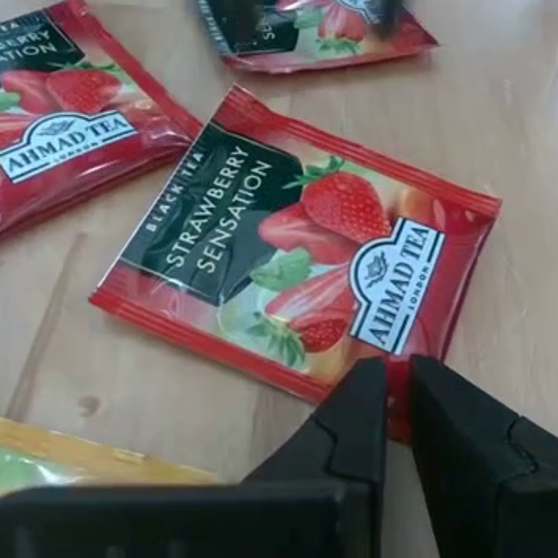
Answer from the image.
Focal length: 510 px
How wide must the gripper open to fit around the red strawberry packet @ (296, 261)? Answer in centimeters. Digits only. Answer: 7.4
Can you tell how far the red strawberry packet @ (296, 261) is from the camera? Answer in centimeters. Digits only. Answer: 11.8
